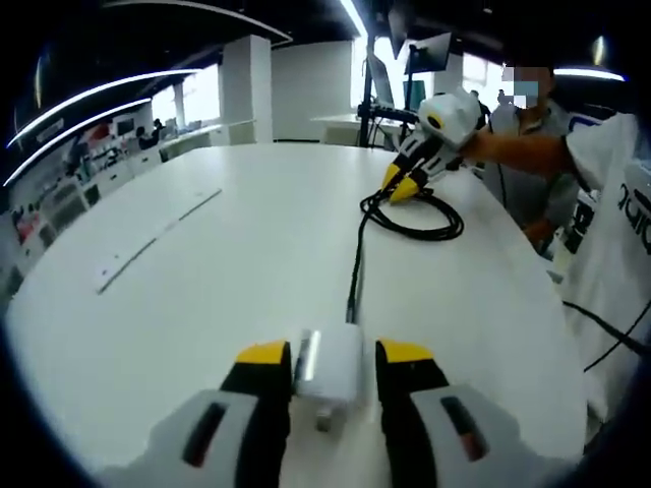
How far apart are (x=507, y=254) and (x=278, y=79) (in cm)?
569.1

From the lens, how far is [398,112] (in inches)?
23.66

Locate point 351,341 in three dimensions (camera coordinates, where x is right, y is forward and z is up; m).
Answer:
(0.011, 0.099, -0.049)

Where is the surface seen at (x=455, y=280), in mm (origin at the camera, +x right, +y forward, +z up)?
(129, 190, -38)

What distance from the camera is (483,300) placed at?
6.50 inches

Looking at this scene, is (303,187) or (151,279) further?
(303,187)

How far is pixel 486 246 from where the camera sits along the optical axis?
23.5 cm

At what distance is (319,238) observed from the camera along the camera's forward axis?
0.24 meters

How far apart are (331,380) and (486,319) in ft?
0.52

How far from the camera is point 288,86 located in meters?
4.06

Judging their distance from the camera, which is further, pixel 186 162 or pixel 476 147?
pixel 186 162

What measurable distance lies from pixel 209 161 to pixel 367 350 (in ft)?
2.31

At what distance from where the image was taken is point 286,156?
559 mm

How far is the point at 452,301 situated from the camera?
0.553ft

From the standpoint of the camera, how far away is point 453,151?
0.822 feet

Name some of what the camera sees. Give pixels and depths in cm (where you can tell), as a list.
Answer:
- white charger adapter (331, 364): 8.7 cm
- thin grey strip (154, 239): 23.9 cm
- coil (419, 218): 28.8 cm
- black Type-C cable (356, 254)
- white table (203, 305): 16.1 cm

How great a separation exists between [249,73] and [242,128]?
1.19 meters

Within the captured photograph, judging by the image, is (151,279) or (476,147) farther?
(476,147)
